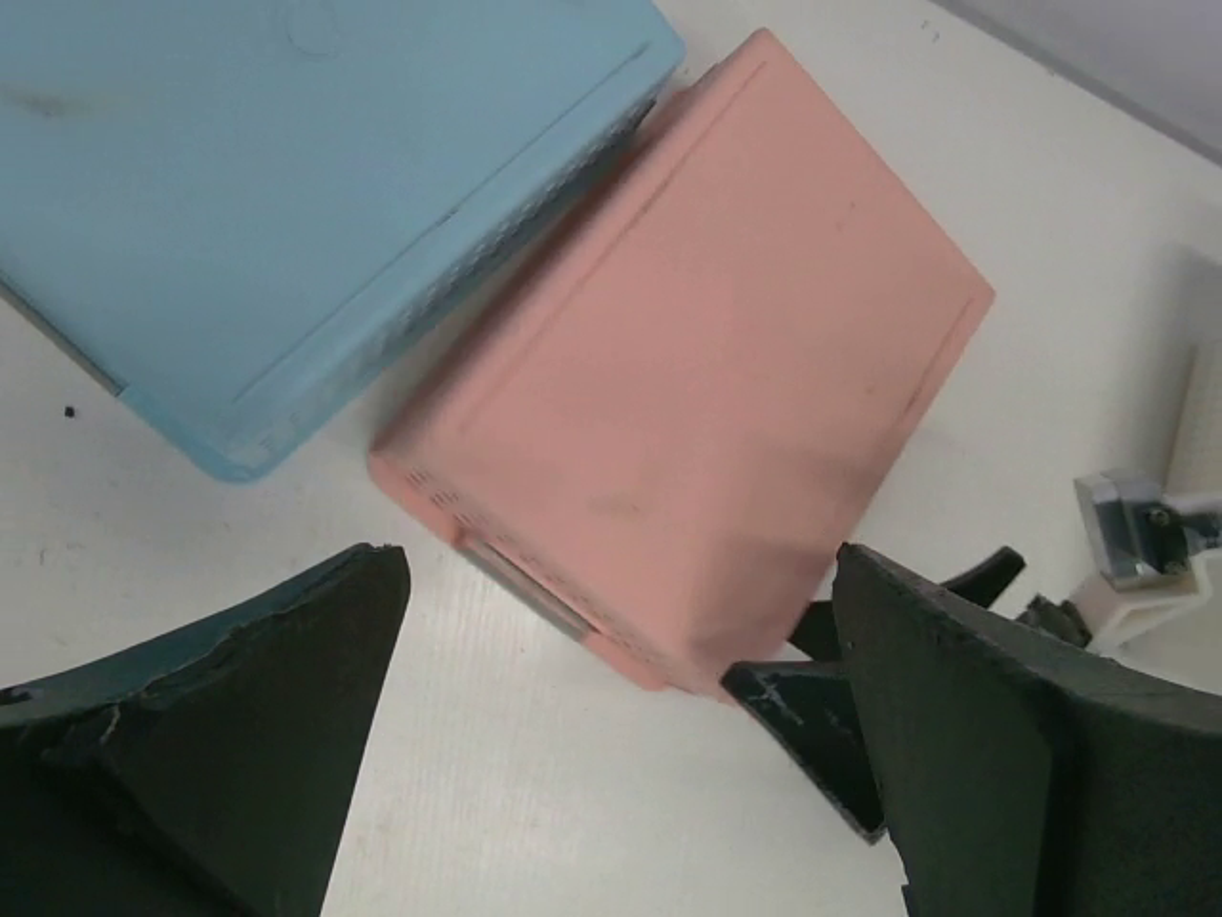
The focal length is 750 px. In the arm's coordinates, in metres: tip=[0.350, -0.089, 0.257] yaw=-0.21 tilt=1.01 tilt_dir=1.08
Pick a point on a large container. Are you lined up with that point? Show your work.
Large container: at (659, 438)
Going straight down, the gripper lands at: (421, 534)
Error right in the picture ≈ 0.087 m
Error up in the picture ≈ 0.043 m
Picture right, in the arm's axes = (cos(yaw), sin(yaw)) = (cos(-0.21), sin(-0.21)) = (0.978, -0.208)
Picture up, in the arm's axes = (-sin(yaw), cos(yaw)) = (0.208, 0.978)
Move = error right · picture right + error up · picture up = 0.087 · (0.978, -0.208) + 0.043 · (0.208, 0.978) = (0.094, 0.024) m
Goal = tip + move = (0.350, -0.089) + (0.094, 0.024) = (0.444, -0.065) m
Distance to move = √(0.094² + 0.024²) = 0.097 m
Lined up (within 0.02 m)? 0.097 ≥ 0.02, so no
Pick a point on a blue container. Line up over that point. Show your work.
Blue container: at (256, 191)
Going straight down, the gripper lands at: (421, 534)
Error right in the picture ≈ -0.076 m
Error up in the picture ≈ 0.125 m
Picture right, in the arm's axes = (cos(yaw), sin(yaw)) = (cos(-0.21), sin(-0.21)) = (0.978, -0.208)
Picture up, in the arm's axes = (-sin(yaw), cos(yaw)) = (0.208, 0.978)
Move = error right · picture right + error up · picture up = -0.076 · (0.978, -0.208) + 0.125 · (0.208, 0.978) = (-0.048, 0.138) m
Goal = tip + move = (0.350, -0.089) + (-0.048, 0.138) = (0.302, 0.049) m
Distance to move = √((-0.048)² + 0.138²) = 0.146 m
Lined up to begin with (within 0.02 m)? 0.146 ≥ 0.02, so no
